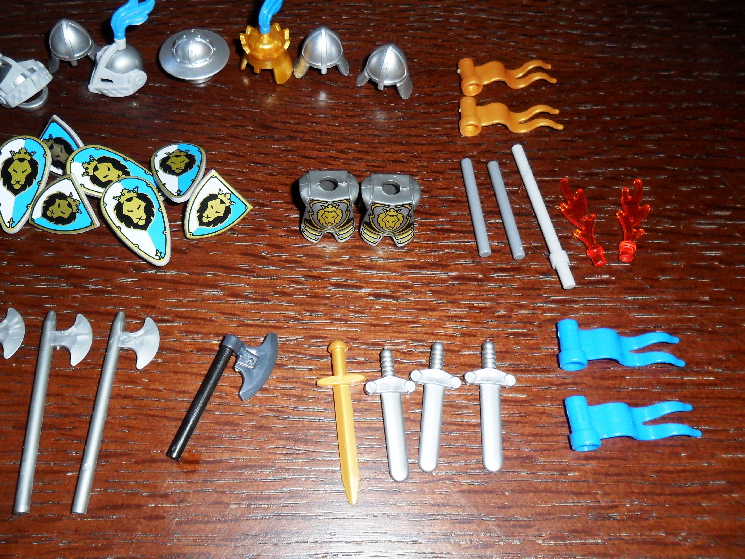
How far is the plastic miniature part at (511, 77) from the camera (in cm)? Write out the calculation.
Edges: (461, 79), (556, 79)
True span ≈ 3.1 cm
Span in the image = 556 − 461 = 95 px
Focal length ≈ 680 px
Depth = focal length × true span / span in the image = 680 × 3.1 / 95 = 22.2 cm
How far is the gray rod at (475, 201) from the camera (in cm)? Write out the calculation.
Edges: (465, 157), (485, 257)
True span ≈ 2.9 cm
Span in the image = √((485 − 465)² + (257 − 157)²) = 102 px
Depth = focal length × true span / span in the image = 680 × 2.9 / 102 = 19.3 cm
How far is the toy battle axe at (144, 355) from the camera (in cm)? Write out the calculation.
Edges: (124, 311), (74, 513)
True span ≈ 5.2 cm
Span in the image = √((124 − 74)² + (513 − 311)²) = 208 px
Depth = focal length × true span / span in the image = 680 × 5.2 / 208 = 17.0 cm
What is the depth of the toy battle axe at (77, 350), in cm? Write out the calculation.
Edges: (55, 311), (21, 513)
True span ≈ 4.9 cm
Span in the image = √((55 − 21)² + (513 − 311)²) = 205 px
Depth = focal length × true span / span in the image = 680 × 4.9 / 205 = 16.3 cm
